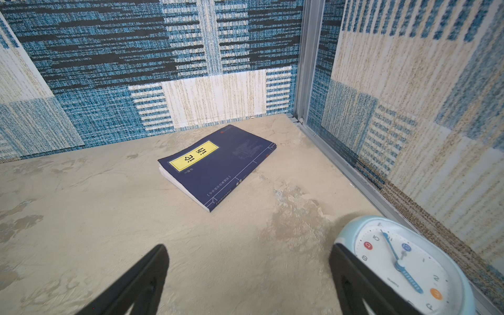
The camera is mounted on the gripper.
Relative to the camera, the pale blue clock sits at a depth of 161 millimetres.
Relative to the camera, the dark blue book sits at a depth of 333 millimetres.
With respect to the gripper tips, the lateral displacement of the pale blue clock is 141 millimetres right.
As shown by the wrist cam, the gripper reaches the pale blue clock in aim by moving down.
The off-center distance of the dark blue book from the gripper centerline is 60 millimetres left.
